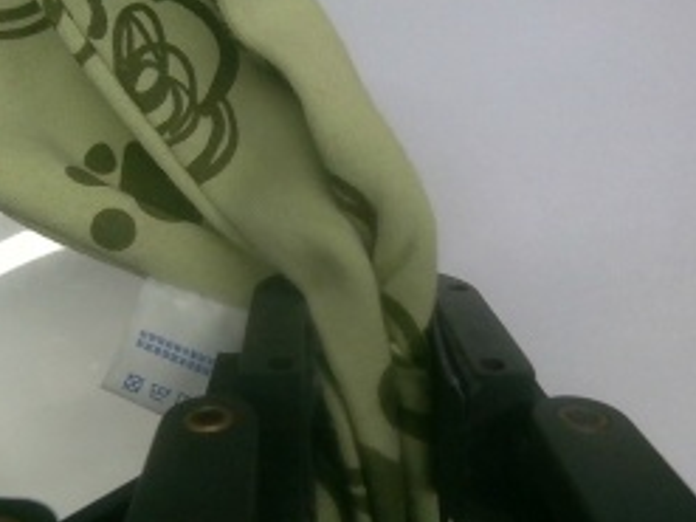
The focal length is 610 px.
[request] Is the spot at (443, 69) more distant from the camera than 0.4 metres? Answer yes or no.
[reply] No.
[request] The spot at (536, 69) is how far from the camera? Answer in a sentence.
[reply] The camera is separated from the spot at (536, 69) by 0.357 metres.
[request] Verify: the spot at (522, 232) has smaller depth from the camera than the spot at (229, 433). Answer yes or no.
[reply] No.
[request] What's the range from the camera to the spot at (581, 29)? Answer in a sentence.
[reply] The spot at (581, 29) has a depth from the camera of 0.367 metres.
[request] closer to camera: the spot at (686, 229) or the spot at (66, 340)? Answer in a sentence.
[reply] Between the spot at (686, 229) and the spot at (66, 340), the one closer to the camera is the spot at (66, 340).
